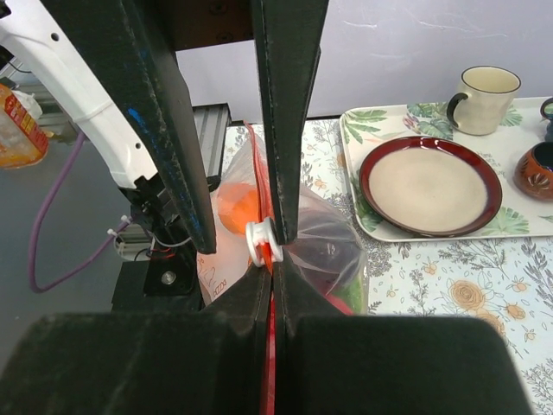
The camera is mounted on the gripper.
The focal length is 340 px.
How far is the white slider at column 260, row 241 located from the spot at column 291, row 190? Use a full sentence. Answer: The Euclidean distance from the white slider at column 260, row 241 to the spot at column 291, row 190 measures 2.3 centimetres.
In this image, is the white slider at column 260, row 241 over 8.1 centimetres away from the camera? Answer: yes
I need to know which is nearer the camera, the spot at column 313, row 142 or the spot at column 291, row 190. Use a full sentence. Answer: Out of the spot at column 313, row 142 and the spot at column 291, row 190, closest to the camera is the spot at column 291, row 190.
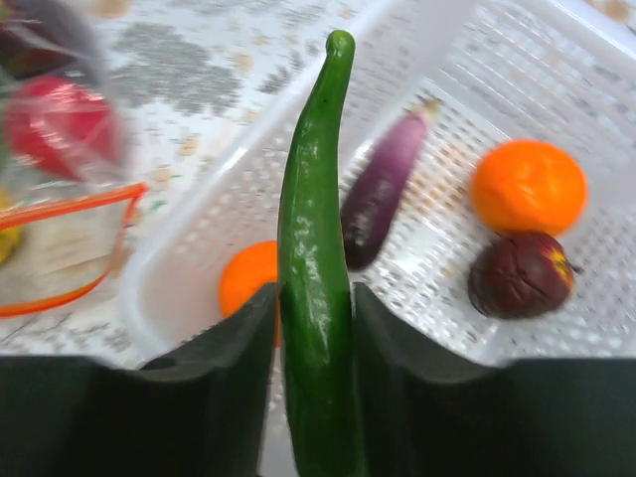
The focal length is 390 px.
How far is the long green cucumber at column 316, row 248 located from the purple eggplant at column 384, row 194? Use a full sentence. Answer: The Euclidean distance from the long green cucumber at column 316, row 248 to the purple eggplant at column 384, row 194 measures 16.1 centimetres.
In this image, is the dark plum at column 520, row 275 over 47 centimetres away from the camera? Answer: no
I need to know which is nearer the camera, the purple eggplant at column 384, row 194 or the long green cucumber at column 316, row 248. Use a full sentence. Answer: Out of the purple eggplant at column 384, row 194 and the long green cucumber at column 316, row 248, closest to the camera is the long green cucumber.
